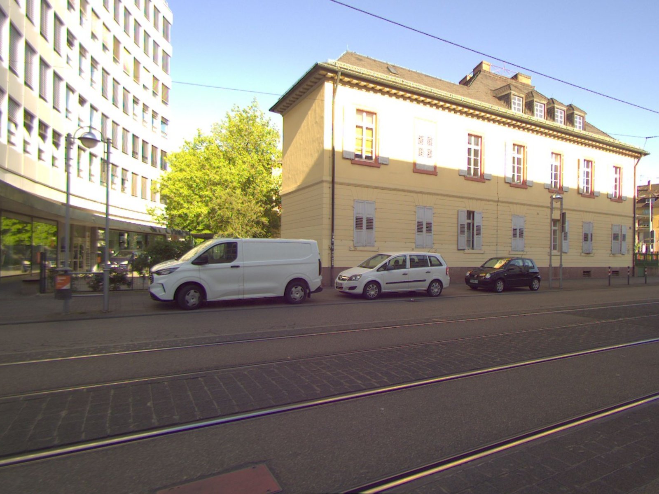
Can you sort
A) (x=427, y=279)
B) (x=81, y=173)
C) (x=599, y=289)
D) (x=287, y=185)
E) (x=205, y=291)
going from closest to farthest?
(x=205, y=291) → (x=427, y=279) → (x=599, y=289) → (x=287, y=185) → (x=81, y=173)

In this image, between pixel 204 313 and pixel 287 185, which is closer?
pixel 204 313

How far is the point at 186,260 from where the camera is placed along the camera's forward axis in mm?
11259

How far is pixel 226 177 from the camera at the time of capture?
88.8 feet

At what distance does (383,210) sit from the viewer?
19.0 meters

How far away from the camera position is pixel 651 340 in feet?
20.9

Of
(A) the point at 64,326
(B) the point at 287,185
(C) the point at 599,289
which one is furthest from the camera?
(B) the point at 287,185

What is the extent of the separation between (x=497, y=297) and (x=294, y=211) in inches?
419

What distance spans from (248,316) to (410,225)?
1210 centimetres

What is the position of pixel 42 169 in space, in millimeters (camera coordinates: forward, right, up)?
(23106, -15509, 4026)

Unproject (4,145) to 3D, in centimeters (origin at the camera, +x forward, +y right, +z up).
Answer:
(1885, -1425, 429)

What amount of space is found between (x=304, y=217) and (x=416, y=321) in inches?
463

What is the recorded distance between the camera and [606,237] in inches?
1086

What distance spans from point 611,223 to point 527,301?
2058cm

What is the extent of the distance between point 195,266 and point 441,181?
1377cm

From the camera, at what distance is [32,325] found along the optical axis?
8.34 metres

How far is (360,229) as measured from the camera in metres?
18.4

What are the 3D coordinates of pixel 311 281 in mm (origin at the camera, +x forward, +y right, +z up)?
(12842, -541, -1052)

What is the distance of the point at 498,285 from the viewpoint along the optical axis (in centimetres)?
1681

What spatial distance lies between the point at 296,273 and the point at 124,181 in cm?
2901

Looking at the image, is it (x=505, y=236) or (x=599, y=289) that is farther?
(x=505, y=236)

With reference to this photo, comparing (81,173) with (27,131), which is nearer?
(27,131)

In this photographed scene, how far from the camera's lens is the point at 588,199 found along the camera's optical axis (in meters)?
26.5
